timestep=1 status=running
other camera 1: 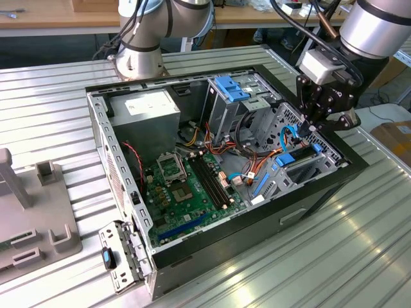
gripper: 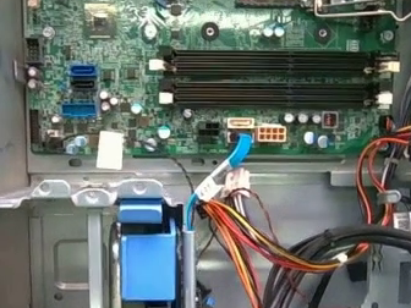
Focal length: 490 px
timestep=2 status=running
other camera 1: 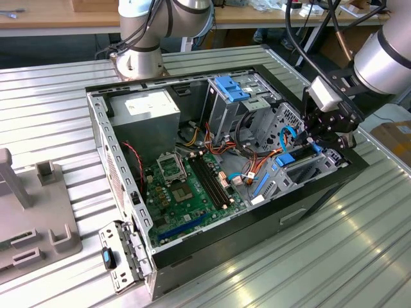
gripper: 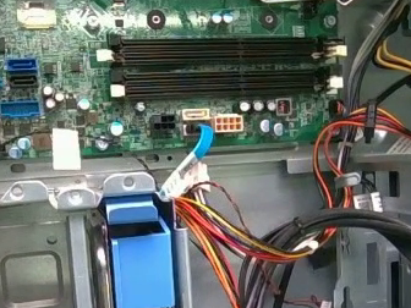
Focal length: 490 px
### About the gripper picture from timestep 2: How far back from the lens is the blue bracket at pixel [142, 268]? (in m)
approx. 0.164 m

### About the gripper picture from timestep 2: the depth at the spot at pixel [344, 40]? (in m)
approx. 0.333 m

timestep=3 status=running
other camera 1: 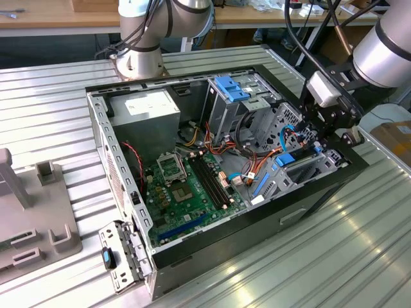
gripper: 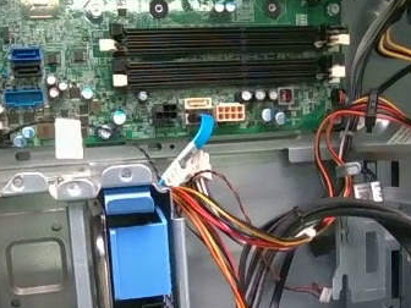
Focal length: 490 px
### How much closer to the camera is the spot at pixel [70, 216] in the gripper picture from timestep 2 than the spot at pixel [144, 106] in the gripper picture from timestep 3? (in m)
0.150 m

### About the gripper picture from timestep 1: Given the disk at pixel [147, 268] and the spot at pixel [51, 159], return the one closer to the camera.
the disk at pixel [147, 268]

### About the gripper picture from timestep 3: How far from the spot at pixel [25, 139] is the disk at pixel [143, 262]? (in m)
approx. 0.157 m

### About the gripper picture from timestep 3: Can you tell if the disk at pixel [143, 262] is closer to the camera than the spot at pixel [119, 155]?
yep

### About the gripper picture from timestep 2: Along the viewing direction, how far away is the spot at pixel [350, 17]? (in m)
approx. 0.364 m

